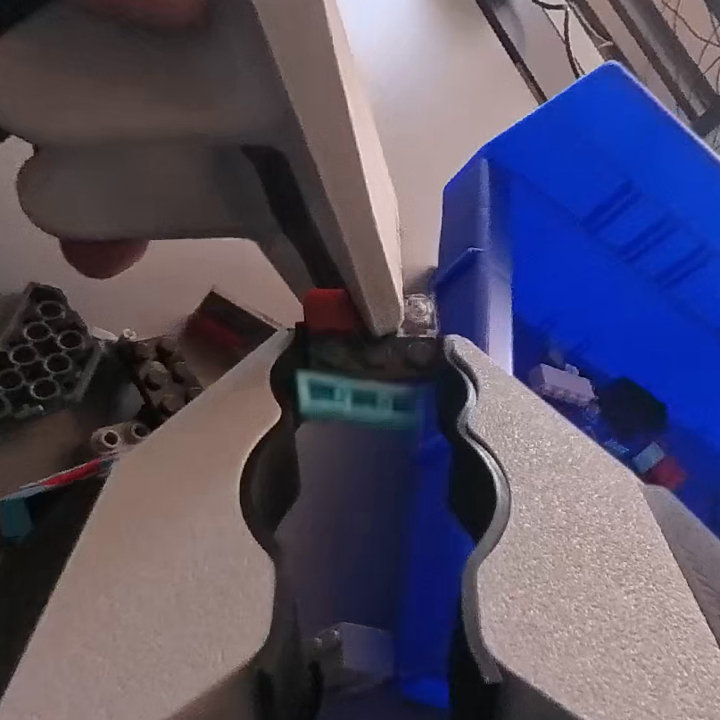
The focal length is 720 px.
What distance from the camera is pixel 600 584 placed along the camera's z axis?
0.08 meters

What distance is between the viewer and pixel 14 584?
0.08 meters

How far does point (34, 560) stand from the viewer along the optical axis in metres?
0.08

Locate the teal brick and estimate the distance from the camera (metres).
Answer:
(352, 398), 0.131 metres

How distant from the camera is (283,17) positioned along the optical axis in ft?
0.41

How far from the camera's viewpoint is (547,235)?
0.991 feet

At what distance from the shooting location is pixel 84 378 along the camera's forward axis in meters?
0.19

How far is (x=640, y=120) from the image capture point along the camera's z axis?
0.27 meters
